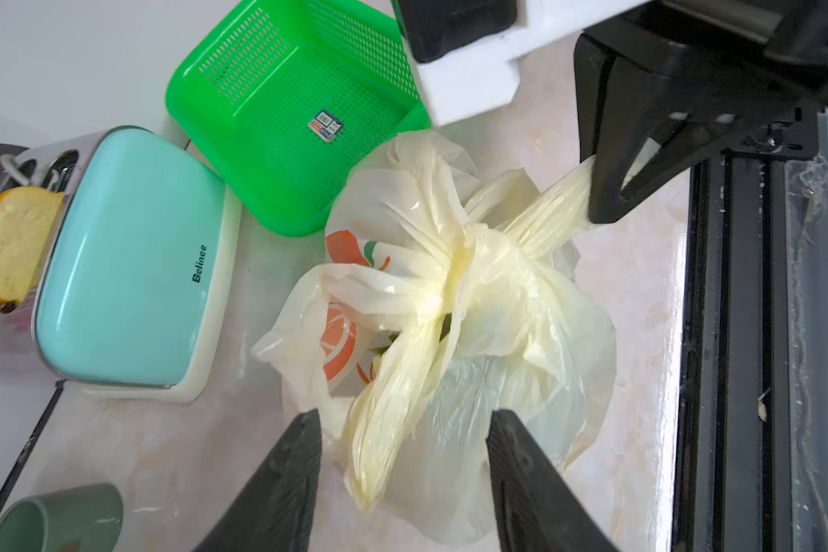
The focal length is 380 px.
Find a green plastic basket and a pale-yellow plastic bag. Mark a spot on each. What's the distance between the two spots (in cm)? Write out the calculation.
Green plastic basket: pixel (303, 52), depth ~ 62.0 cm
Pale-yellow plastic bag: pixel (459, 246), depth ~ 15.0 cm
Offset across the image ~ 32.6 cm
Depth offset = 62.0 - 15.0 = 47.0 cm
Total distance = sqrt(offset across the image**2 + depth offset**2) = sqrt(32.6**2 + 47.0**2) = 57.2 cm
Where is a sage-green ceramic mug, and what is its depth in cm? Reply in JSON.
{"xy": [57, 532], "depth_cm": 36.1}
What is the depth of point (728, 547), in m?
0.276
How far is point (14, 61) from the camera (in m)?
0.457
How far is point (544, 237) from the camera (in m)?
0.160
